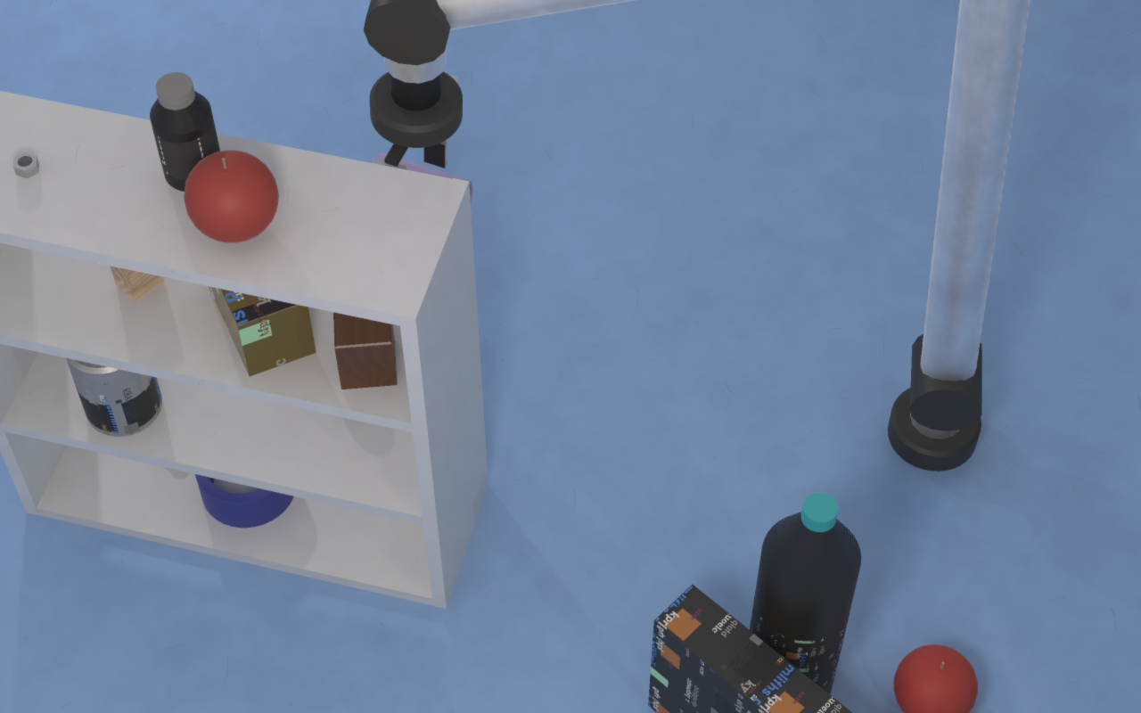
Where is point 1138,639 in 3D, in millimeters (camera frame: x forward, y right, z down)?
(1923, 564, 281)

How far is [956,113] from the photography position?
1660mm

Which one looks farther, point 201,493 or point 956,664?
point 201,493

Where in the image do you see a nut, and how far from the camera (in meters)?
(25, 160), 1.662 meters

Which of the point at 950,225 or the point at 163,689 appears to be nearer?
the point at 950,225

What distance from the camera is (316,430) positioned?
1871 mm

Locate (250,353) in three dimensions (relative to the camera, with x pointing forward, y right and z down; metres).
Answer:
(1.695, -0.279, -0.003)

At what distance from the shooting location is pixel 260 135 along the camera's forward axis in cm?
233.1

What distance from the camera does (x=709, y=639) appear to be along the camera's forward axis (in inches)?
68.18

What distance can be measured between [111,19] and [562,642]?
105.4 cm

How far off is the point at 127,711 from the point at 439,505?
376 mm

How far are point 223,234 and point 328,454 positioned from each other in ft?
1.124

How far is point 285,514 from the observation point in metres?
1.994

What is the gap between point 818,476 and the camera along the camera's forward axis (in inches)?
80.27

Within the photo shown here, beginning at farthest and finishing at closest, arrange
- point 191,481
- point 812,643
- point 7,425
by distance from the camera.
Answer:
point 191,481
point 7,425
point 812,643

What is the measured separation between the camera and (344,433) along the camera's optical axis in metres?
1.869

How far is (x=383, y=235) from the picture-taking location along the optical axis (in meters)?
1.617

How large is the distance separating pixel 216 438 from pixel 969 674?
75.1 centimetres
